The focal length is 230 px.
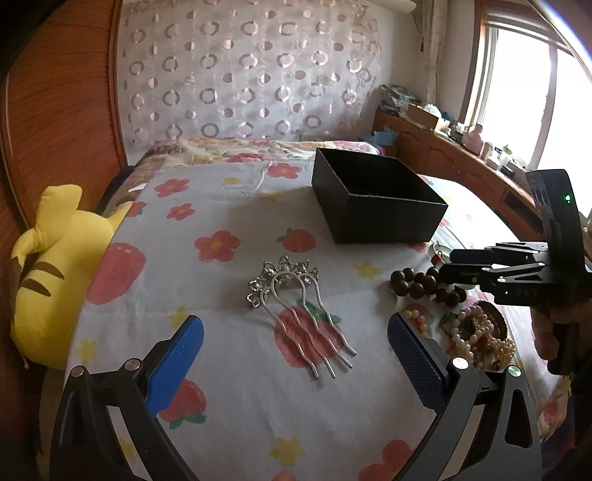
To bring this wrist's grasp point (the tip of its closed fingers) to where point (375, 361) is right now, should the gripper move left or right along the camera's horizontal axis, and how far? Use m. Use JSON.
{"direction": "right", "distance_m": 0.056}

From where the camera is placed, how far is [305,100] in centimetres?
169.7

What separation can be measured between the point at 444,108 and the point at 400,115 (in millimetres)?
478

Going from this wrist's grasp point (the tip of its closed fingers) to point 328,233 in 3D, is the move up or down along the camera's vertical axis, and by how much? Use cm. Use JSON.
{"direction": "up", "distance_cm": 5.4}

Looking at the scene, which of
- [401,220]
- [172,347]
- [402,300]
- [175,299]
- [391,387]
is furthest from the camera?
[401,220]

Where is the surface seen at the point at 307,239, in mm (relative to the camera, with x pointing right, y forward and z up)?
(12, 226, 12)

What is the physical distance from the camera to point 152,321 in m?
0.141

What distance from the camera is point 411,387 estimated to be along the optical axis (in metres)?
0.125

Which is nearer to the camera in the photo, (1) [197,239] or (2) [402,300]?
(2) [402,300]

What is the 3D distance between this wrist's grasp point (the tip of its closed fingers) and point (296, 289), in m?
0.051

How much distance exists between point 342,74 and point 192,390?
7.376ft

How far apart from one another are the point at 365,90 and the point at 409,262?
86.18 inches

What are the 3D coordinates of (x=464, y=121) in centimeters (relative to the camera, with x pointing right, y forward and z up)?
(144.8, 130.0, 111.6)

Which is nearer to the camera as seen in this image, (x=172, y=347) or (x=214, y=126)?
(x=172, y=347)

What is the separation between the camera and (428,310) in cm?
17.5

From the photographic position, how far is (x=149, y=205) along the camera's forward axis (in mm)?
247

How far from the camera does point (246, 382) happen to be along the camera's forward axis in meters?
0.123

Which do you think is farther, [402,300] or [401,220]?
[401,220]

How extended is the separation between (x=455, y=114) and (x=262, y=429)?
91.38 inches

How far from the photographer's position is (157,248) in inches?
7.71

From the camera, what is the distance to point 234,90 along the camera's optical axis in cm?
148.9

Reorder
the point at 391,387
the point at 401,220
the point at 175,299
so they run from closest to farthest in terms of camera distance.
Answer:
the point at 391,387
the point at 175,299
the point at 401,220

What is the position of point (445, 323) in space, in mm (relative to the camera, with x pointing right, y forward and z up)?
(131, 161, -63)

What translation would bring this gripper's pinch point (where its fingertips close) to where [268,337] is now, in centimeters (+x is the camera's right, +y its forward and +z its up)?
(-1.8, 1.8, -2.4)

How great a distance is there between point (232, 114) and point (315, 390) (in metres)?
2.047

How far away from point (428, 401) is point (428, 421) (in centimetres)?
8.7

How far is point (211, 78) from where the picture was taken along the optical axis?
1.353 m
